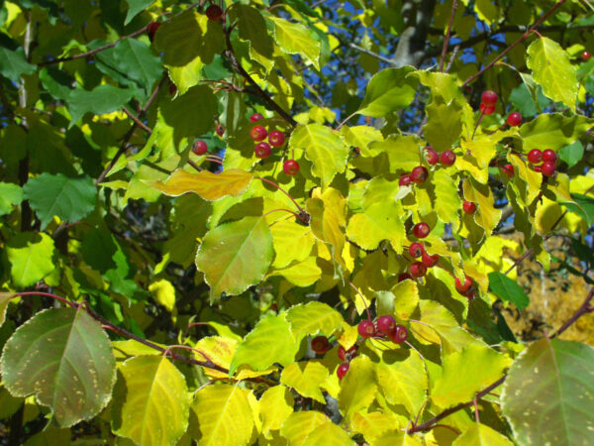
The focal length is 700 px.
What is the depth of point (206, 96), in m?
0.52
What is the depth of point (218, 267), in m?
0.42
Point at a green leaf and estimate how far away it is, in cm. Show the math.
Pixel: (236, 256)
Edge pixels: (209, 284), (265, 222)
Size in the image = sqrt((265 - 209)^2 + (284 - 222)^2) = 84 px
Actual size: about 5.1 cm
Depth = focal length * actual size / size in the image = 700 * 5.1 / 84 = 42.5 cm
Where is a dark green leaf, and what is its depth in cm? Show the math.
Pixel: (60, 197)
Edge pixels: (25, 195), (96, 198)
Size in the image = sqrt((96 - 25)^2 + (198 - 195)^2) = 71 px
Actual size: about 6.7 cm
Depth = focal length * actual size / size in the image = 700 * 6.7 / 71 = 66.1 cm
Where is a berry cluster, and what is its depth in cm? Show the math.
Pixel: (267, 146)
Edge pixels: (249, 117), (295, 174)
Size in the image = sqrt((295 - 249)^2 + (174 - 117)^2) = 73 px
Actual size: about 5.3 cm
Depth = focal length * actual size / size in the image = 700 * 5.3 / 73 = 50.8 cm
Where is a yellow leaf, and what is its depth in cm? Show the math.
Pixel: (205, 183)
Edge pixels: (148, 183), (250, 180)
Size in the image = sqrt((250 - 148)^2 + (183 - 180)^2) = 102 px
Actual size: about 6.2 cm
Depth = focal length * actual size / size in the image = 700 * 6.2 / 102 = 42.5 cm
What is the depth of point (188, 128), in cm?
51.1
